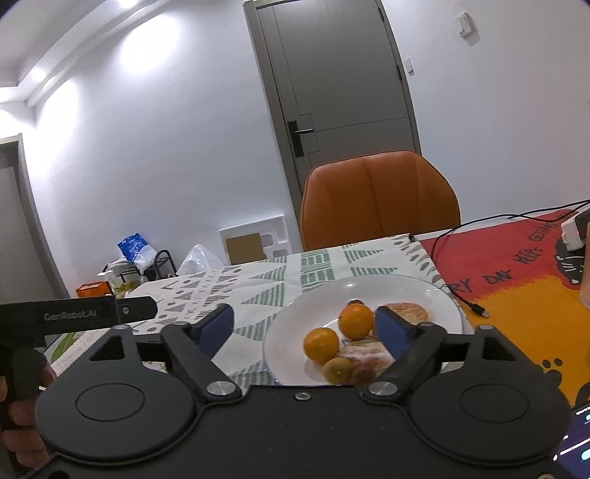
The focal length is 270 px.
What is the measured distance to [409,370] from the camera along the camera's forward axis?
0.063 meters

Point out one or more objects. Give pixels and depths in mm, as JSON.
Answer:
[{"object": "white plate", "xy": [295, 321], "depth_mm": 322}]

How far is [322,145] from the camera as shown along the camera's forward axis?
1.639 metres

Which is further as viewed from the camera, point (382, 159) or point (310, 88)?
point (310, 88)

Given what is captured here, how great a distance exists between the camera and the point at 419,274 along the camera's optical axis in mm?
381

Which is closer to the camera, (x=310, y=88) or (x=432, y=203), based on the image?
(x=432, y=203)

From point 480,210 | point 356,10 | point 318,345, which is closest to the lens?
point 318,345

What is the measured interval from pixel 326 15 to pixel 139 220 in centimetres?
199.6

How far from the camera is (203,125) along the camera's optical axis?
1619 millimetres

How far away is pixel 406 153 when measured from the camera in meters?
0.798

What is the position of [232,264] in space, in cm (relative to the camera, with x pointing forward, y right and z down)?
(184.0, -47.9, 14.5)

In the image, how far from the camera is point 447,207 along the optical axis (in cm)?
72.4

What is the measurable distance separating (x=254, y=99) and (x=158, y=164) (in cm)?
81.6

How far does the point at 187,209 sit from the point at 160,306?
4.842 feet

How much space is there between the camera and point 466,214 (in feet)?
3.947

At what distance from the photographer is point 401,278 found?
33.0 centimetres

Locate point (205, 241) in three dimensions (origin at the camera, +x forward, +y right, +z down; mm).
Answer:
(1885, -699, -14)
